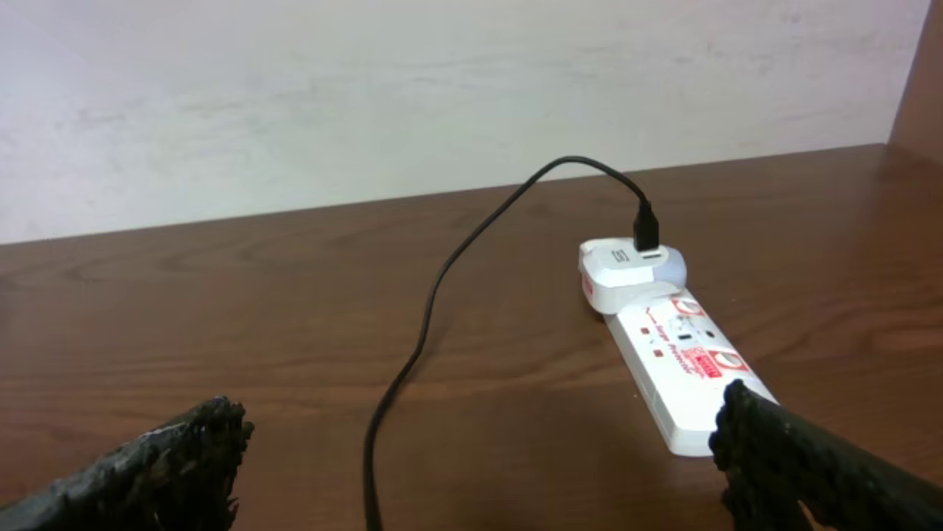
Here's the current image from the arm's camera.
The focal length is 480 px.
> How far off are the gripper fingertips from the white adapter located at <685, 362>? Give it in cm. Number only.
24.3
